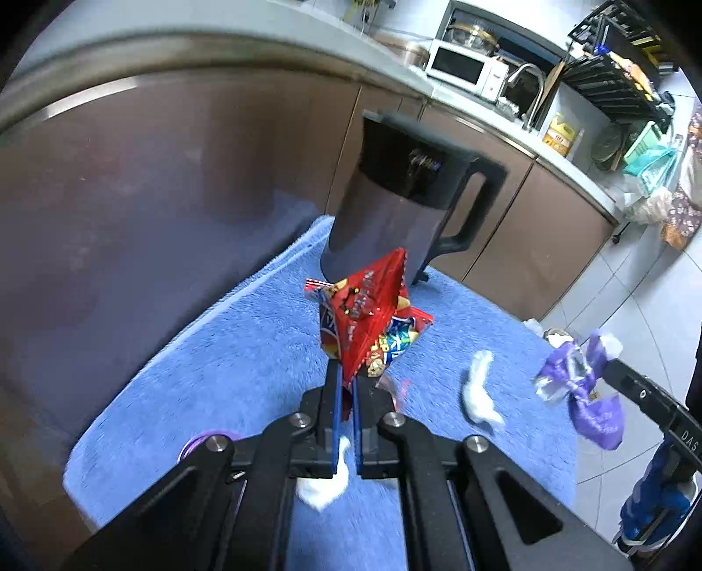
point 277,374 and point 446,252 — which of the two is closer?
point 277,374

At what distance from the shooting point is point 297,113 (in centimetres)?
26.3

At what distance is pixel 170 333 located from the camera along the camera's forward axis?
25.4 centimetres

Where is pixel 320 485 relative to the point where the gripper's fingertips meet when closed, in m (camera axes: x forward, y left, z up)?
(0.058, 0.023, -0.128)

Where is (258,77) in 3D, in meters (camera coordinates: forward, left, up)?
(0.176, 0.081, 0.198)

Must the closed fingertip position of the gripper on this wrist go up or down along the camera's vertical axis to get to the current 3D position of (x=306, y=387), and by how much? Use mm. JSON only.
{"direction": "down", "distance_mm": 61}

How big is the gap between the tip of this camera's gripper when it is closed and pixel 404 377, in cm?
20.0

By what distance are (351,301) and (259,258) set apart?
295 millimetres

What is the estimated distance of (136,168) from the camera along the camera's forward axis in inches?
5.12

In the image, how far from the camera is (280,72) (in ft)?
0.63

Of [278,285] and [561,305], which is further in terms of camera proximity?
[561,305]

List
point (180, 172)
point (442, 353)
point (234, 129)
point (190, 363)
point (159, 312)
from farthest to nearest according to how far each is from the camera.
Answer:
1. point (442, 353)
2. point (190, 363)
3. point (159, 312)
4. point (234, 129)
5. point (180, 172)

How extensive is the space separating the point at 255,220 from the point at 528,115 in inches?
53.44

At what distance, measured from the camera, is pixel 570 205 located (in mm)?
707

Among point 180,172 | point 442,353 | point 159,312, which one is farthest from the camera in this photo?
point 442,353

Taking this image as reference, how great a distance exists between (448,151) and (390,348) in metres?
0.23

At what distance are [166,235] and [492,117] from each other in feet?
3.26

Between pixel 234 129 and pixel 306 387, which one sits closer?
pixel 234 129

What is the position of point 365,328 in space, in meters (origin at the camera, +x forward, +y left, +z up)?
(0.108, -0.007, -0.013)

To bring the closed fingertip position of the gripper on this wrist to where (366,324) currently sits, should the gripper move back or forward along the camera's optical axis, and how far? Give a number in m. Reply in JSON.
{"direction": "back", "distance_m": 0.023}

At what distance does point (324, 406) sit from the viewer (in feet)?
0.28

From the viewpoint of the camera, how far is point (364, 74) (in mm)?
323

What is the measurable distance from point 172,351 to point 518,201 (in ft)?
3.56

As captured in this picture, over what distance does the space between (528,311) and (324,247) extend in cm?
107.8

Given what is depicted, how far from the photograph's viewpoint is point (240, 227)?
0.958ft

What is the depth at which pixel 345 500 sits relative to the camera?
195 mm

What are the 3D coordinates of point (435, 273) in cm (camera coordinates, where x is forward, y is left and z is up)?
(47.5, -16.3, 4.0)
